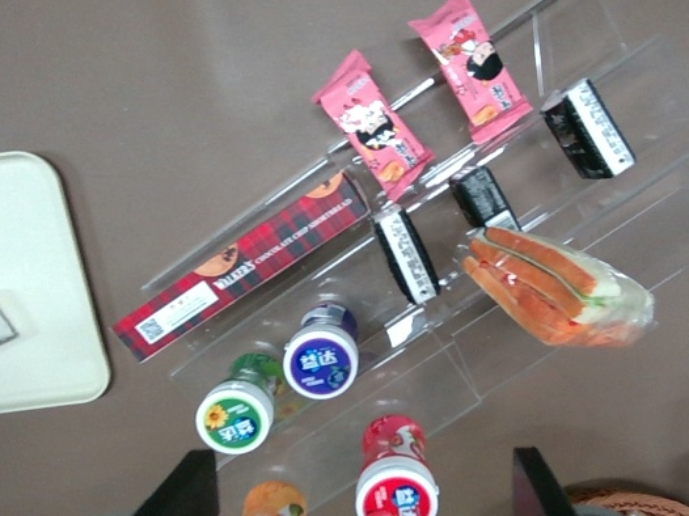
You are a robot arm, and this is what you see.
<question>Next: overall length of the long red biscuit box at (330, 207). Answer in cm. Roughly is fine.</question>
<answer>24</answer>
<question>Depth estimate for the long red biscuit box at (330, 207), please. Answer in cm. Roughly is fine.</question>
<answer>41</answer>
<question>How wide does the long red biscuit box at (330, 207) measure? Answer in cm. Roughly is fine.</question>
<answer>4</answer>
